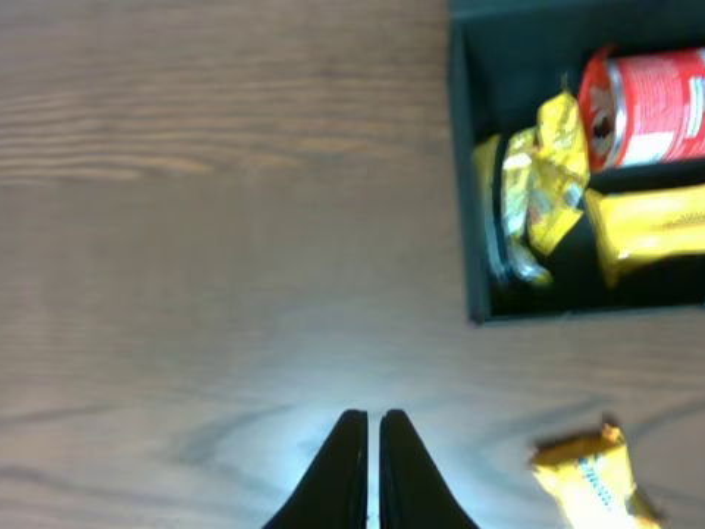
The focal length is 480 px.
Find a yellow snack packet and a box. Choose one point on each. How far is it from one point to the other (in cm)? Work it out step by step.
Yellow snack packet: pixel (580, 465), depth ≈ 29.9 cm
Box: pixel (525, 43), depth ≈ 30.6 cm
Gap in the image plane ≈ 27.1 cm
Depth gap = 30.6 - 29.9 = 0.7 cm
Total distance = sqrt(gap in the image plane^2 + depth gap^2) = sqrt(27.1^2 + 0.7^2) = 27.1 cm
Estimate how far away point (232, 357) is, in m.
0.36
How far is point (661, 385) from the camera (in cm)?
32.0
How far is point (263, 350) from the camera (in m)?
0.36
